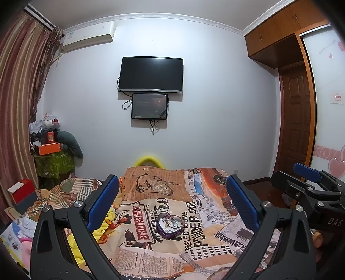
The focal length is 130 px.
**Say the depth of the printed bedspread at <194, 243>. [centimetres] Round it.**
It's roughly 30 centimetres from the lens.

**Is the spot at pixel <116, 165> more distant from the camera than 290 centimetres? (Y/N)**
N

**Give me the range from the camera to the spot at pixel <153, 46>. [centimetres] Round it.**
About 139 centimetres.

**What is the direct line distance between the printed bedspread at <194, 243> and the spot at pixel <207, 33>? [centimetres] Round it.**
222 centimetres or so.

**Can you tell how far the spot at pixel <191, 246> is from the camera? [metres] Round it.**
Maybe 0.30 metres.

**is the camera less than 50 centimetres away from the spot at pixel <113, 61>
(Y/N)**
N

